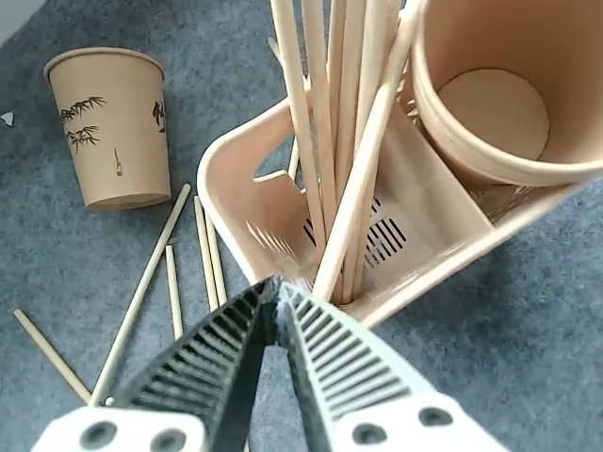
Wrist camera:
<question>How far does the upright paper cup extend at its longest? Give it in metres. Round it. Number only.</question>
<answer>0.10</answer>
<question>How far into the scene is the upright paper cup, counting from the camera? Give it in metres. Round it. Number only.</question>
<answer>0.26</answer>
